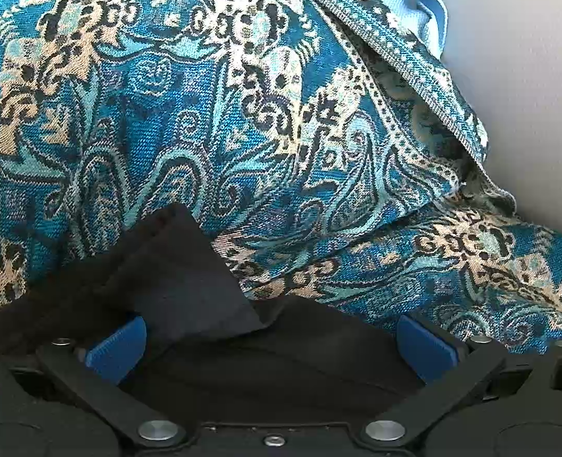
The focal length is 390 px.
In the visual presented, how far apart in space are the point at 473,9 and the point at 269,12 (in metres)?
0.137

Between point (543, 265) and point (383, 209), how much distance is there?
100mm

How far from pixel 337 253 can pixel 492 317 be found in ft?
0.257

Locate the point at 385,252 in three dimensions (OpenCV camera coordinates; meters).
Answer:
(0.050, 0.012, 0.179)

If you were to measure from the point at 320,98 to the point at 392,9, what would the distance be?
8.1 cm

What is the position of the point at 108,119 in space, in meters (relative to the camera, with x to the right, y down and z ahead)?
(-0.067, -0.042, 0.136)

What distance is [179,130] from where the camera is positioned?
0.149 m

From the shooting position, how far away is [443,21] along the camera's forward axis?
0.209 meters

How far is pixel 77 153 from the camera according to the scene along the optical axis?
5.15 inches

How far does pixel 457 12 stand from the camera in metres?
0.207

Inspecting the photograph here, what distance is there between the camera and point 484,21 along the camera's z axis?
19.5 cm

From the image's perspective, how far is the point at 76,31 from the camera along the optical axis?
13.6 centimetres

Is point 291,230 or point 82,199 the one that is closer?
point 82,199

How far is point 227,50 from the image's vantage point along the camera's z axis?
0.528ft

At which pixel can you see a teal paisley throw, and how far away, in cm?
(172, 106), 14.8 cm

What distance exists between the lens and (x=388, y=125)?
0.674 feet

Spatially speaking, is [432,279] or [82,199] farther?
[432,279]
